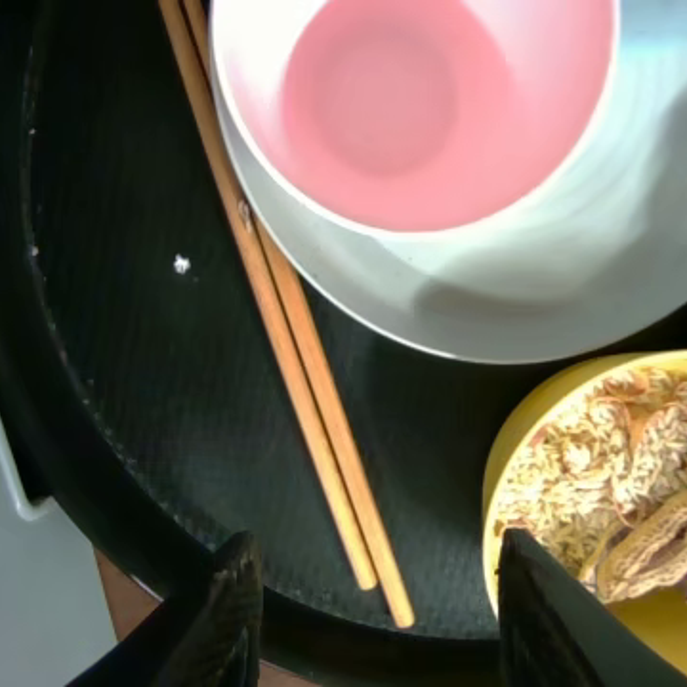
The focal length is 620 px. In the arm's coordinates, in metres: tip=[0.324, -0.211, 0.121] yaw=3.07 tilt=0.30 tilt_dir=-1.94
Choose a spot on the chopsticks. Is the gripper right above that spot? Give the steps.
Chopsticks: at (285, 353)
Spot straight below the gripper: (349, 380)
Error right in the image ≈ -0.022 m
Error up in the image ≈ 0.010 m
Image right, in the arm's axes = (cos(yaw), sin(yaw)) = (cos(3.07), sin(3.07)) = (-0.997, 0.072)
Image up, in the arm's axes = (-sin(yaw), cos(yaw)) = (-0.072, -0.997)
Move = error right × image right + error up × image up = -0.022 × (-0.997, 0.072) + 0.010 × (-0.072, -0.997) = (0.021, -0.012) m
Goal = tip + move = (0.324, -0.211) + (0.021, -0.012) = (0.345, -0.223) m
Distance to move = √(0.021² + (-0.012)²) = 0.024 m
Lined up (within 0.02 m)? 0.024 ≥ 0.02, so no
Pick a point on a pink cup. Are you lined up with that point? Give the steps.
Pink cup: at (413, 96)
Spot straight below the gripper: (349, 380)
Error right in the image ≈ 0.020 m
Error up in the image ≈ 0.095 m
Image right, in the arm's axes = (cos(yaw), sin(yaw)) = (cos(3.07), sin(3.07)) = (-0.997, 0.072)
Image up, in the arm's axes = (-sin(yaw), cos(yaw)) = (-0.072, -0.997)
Move = error right × image right + error up × image up = 0.020 × (-0.997, 0.072) + 0.095 × (-0.072, -0.997) = (-0.027, -0.093) m
Goal = tip + move = (0.324, -0.211) + (-0.027, -0.093) = (0.297, -0.304) m
Distance to move = √((-0.027)² + (-0.093)²) = 0.097 m
Lined up (within 0.02 m)? 0.097 ≥ 0.02, so no
